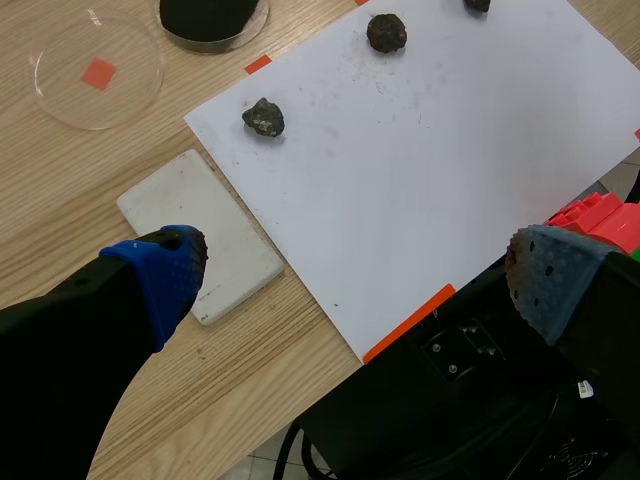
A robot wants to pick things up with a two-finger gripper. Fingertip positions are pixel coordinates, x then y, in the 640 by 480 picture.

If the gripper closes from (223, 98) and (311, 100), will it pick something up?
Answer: No

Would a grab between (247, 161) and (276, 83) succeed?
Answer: Yes

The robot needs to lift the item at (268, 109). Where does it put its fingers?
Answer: [[260, 148], [269, 96]]

